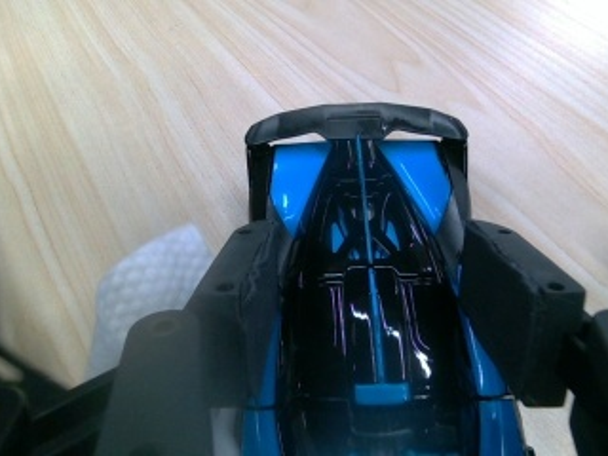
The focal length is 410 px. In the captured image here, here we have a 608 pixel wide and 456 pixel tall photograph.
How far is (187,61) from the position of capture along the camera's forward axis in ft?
0.68

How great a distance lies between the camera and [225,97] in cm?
18.9

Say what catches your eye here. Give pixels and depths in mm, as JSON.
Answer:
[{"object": "blue toy car", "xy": [369, 285], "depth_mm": 87}]

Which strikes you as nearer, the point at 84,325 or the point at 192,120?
the point at 84,325

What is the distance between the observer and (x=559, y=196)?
0.479ft

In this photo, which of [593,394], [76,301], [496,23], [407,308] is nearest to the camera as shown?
[593,394]

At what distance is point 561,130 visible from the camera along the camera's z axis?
163 mm

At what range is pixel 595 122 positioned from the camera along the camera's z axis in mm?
164

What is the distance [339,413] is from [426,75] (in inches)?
6.32

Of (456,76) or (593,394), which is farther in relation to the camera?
(456,76)

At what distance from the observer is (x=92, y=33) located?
8.85 inches

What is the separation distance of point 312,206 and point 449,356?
4.6cm

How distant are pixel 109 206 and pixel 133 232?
1.7cm

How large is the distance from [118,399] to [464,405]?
62 mm

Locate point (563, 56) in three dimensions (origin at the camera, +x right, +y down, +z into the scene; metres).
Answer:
(0.124, -0.083, 0.188)

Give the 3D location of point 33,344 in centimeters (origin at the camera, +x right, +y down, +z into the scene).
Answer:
(-8.4, 3.6, 13.4)

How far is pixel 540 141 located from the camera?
161 millimetres

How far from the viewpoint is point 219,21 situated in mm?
222
